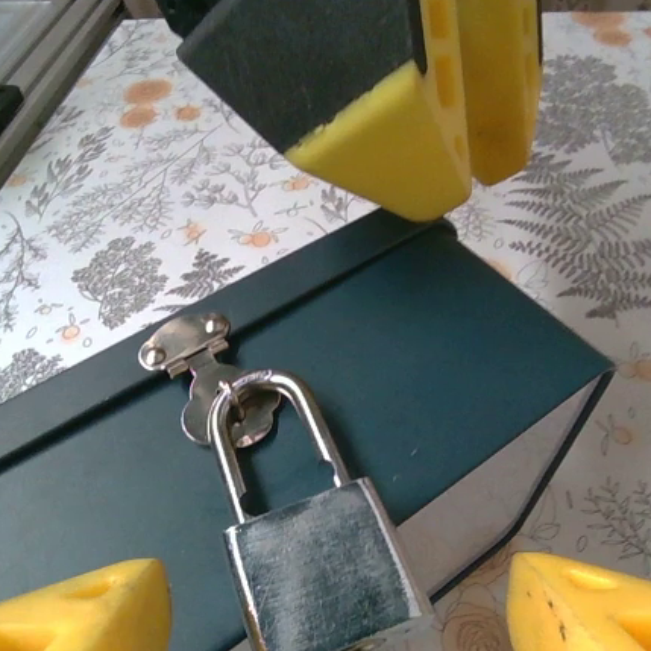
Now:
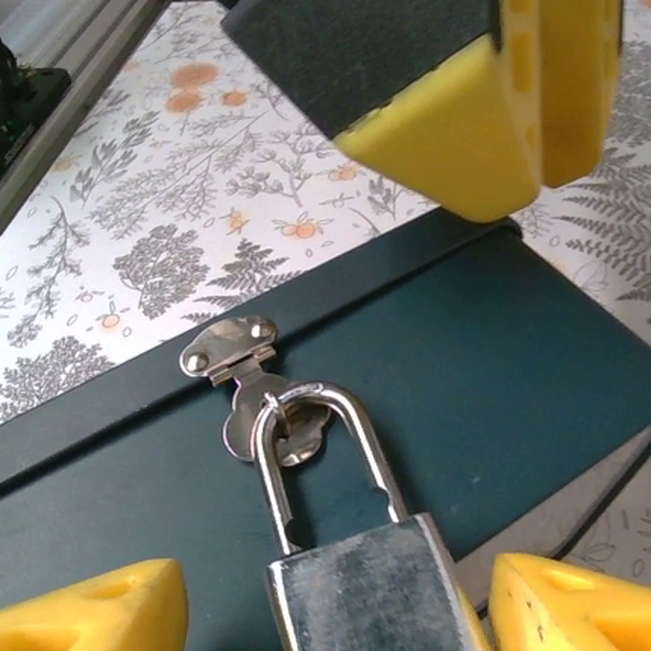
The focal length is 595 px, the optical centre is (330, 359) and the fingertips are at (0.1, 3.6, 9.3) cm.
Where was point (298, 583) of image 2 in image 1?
[251, 544]
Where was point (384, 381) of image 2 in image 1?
[330, 367]
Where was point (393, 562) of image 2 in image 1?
[337, 521]
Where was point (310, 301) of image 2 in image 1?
[260, 297]
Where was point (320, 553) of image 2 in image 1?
[271, 516]
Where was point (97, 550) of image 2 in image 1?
[64, 533]
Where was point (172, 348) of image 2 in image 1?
[130, 345]
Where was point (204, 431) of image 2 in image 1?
[162, 420]
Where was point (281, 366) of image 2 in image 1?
[234, 357]
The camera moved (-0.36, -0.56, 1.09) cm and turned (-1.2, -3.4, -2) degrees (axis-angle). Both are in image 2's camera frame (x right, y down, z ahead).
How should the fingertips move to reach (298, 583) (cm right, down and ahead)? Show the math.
In image 1: (251, 544)
Lens distortion: small
Without the rotation = (251, 544) rotated by (1.2, 3.4, 2) degrees = (281, 527)
Disparity in y = 527 - 583 = -56 px
Pixels from centre = 527 - 359 = 168 px
Depth = (focal length × move down - pixels from centre × move ahead) / disparity = (595 × (-0.56) - 168 × 1.09) / (-56) = (-333.2 - 183.12) / (-56) = -516.32 / (-56) = 9.2 cm
Right of the camera = (x - centre x) × depth / focal length = (298 - 330) × 9.2 / 595 = -0.5 cm
Down from the camera = (y - centre y) × depth / focal length = (583 - 359) × 9.2 / 595 = 3.5 cm
Offset = (right, down, depth) - fingertips = (-0.5, 3.5, 9.2) - (0.1, 3.6, 9.3) = (-0.6, -0.1, -0.1) cm
Would the fingertips close on that exact spot? yes
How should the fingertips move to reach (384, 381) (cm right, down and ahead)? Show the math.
In image 1: (330, 367)
Lens distortion: small
Without the rotation = (330, 367) rotated by (1.2, 3.4, 2) degrees = (365, 355)
Disparity in y = 355 - 381 = -26 px
Pixels from centre = 355 - 359 = -4 px
Depth = (focal length × move down - pixels from centre × move ahead) / disparity = (595 × (-0.56) - (-4) × 1.09) / (-26) = (-333.2 - (-4.36)) / (-26) = -328.84 / (-26) = 12.6 cm
Right of the camera = (x - centre x) × depth / focal length = (384 - 330) × 12.6 / 595 = 1.1 cm
Down from the camera = (y - centre y) × depth / focal length = (381 - 359) × 12.6 / 595 = 0.5 cm
Offset = (right, down, depth) - fingertips = (1.1, 0.5, 12.6) - (0.1, 3.6, 9.3) = (1.0, -3.1, 3.3) cm
Would the fingertips close on that exact spot? no
